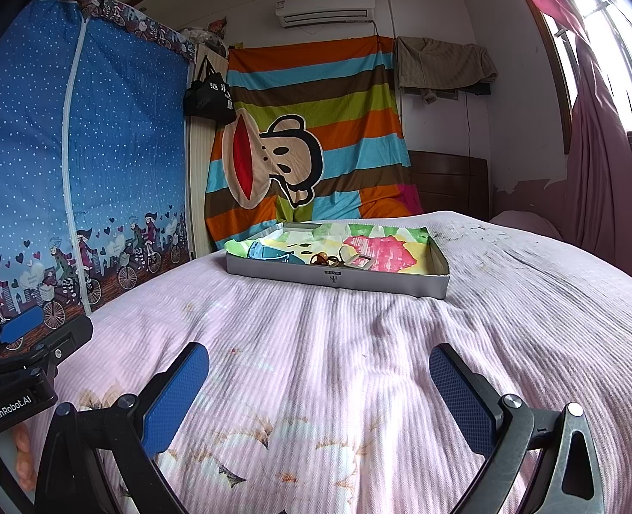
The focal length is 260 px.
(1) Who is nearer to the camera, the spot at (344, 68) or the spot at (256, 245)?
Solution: Should be the spot at (256, 245).
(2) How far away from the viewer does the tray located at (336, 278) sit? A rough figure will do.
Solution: It's about 36 cm away.
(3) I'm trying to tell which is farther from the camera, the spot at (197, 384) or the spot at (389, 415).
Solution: That would be the spot at (389, 415).
